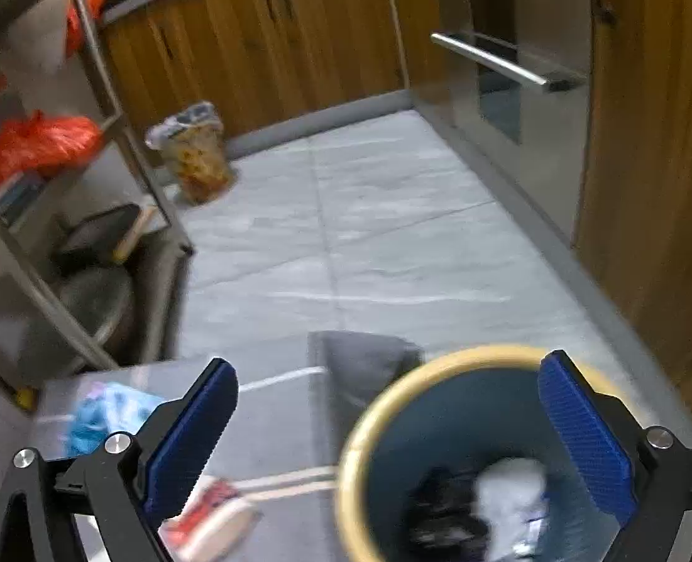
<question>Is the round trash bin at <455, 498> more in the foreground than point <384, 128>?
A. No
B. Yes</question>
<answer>B</answer>
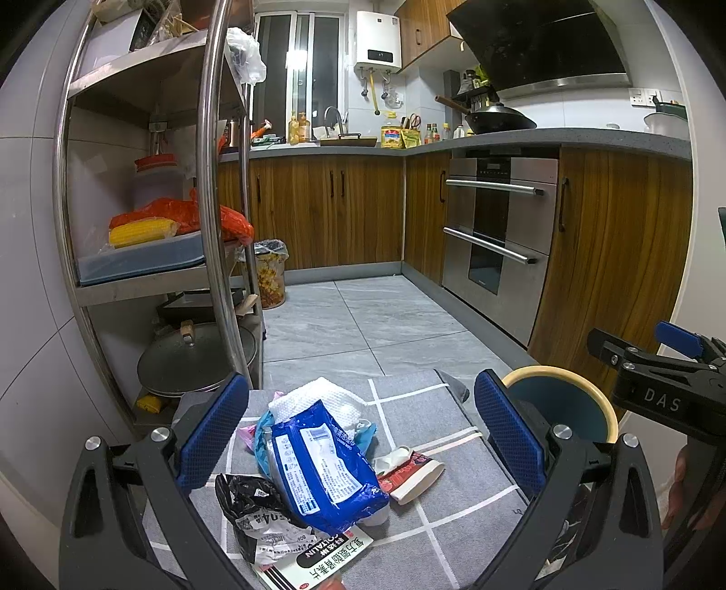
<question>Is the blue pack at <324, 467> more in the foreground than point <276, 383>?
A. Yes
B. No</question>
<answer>A</answer>
